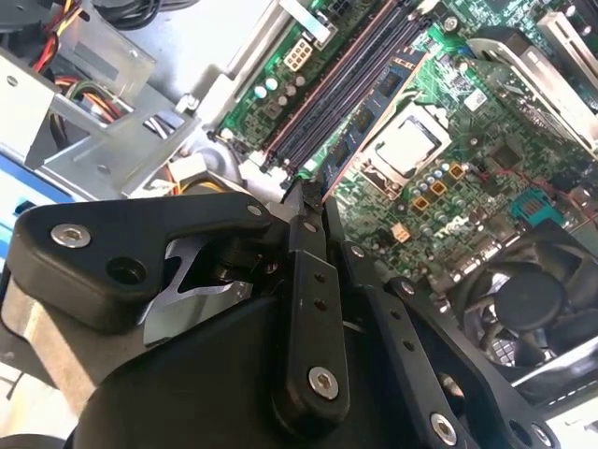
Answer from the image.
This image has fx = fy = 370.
Which one is closer to the lens, the spot at [146, 29] or the spot at [120, 302], in this image? Tell me briefly. -> The spot at [120, 302] is closest.
What's the depth to the fan at [533, 299] (centimetres)? No need to be exact. Tell me briefly. -> Around 23 centimetres.
What's the z-distance of the spot at [32, 293] from the camera (centimetres)? No need to be exact. Tell me briefly. -> Around 7 centimetres.
I need to know which of the spot at [192, 168] and the spot at [360, 333] is farther from the camera. Tell me briefly. -> It would be the spot at [192, 168].
Guess how far the spot at [578, 163] is from the lens. (Unit: centimetres) No need to be exact. Tell me briefly. -> 25 centimetres.
For this image, determine the depth of the spot at [173, 136]. (Unit: centimetres) No need to be exact. Tell me briefly. -> I'd say 24 centimetres.
